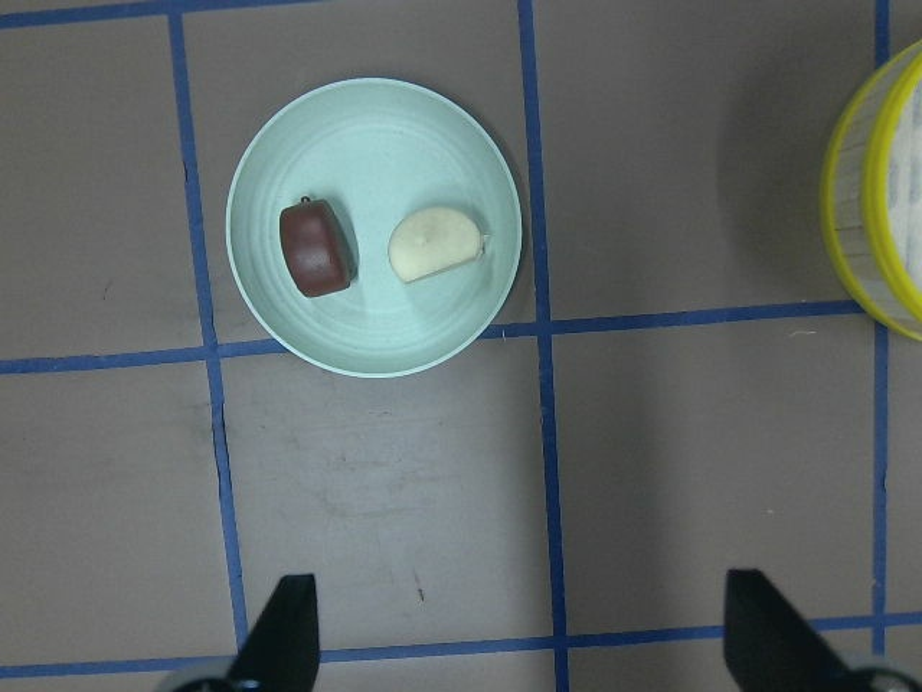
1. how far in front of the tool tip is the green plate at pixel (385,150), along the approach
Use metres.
~0.32 metres
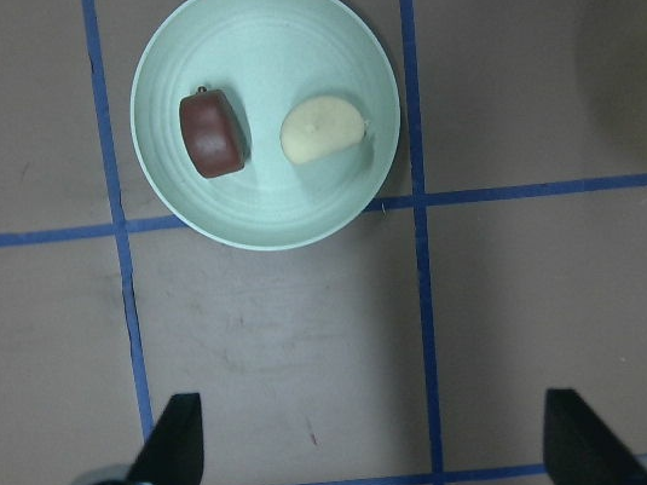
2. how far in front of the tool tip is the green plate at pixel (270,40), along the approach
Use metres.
~0.29 metres
